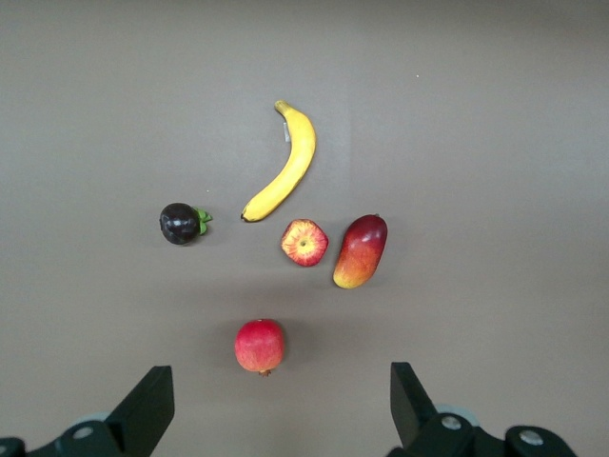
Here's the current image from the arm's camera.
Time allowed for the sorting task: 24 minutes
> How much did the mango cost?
I can't tell from the photo what the mango cost.
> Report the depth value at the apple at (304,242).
Approximately 54.1 centimetres
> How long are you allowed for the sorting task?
24 minutes.
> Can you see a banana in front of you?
Yes, there is a yellow banana in view.
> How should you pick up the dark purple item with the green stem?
I should grip it gently around its rounded body, avoiding the green stem so it doesn't snap off.
